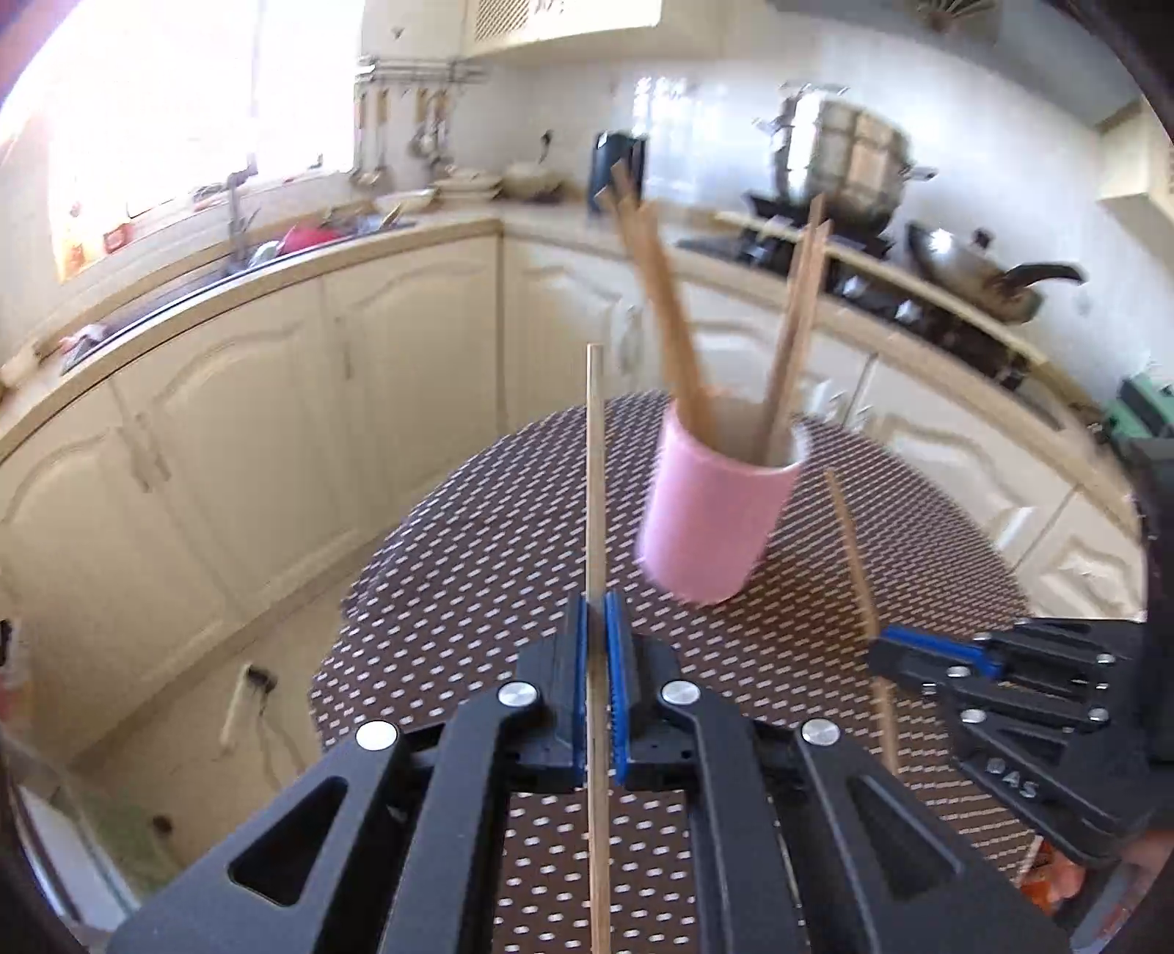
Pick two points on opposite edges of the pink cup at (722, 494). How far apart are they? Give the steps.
Actual span ≈ 12.9 cm
Endpoints: (699, 603), (743, 401)
Span in pixels = sqrt((743 - 699)^2 + (603 - 401)^2) = 207 px
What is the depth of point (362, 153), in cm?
91.5
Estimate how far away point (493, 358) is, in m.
1.079
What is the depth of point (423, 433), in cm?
101.9
